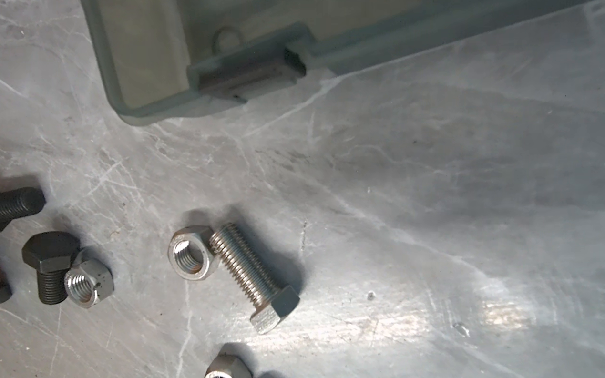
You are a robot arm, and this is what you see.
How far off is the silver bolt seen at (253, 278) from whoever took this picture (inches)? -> 5.7 in.
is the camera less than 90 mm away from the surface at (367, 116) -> Nope.
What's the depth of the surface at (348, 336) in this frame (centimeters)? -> 15.5 cm.
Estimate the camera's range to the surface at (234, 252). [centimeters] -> 14.8 cm.
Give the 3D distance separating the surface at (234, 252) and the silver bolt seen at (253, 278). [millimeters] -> 15 mm.
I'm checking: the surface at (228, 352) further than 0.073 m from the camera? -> Yep.
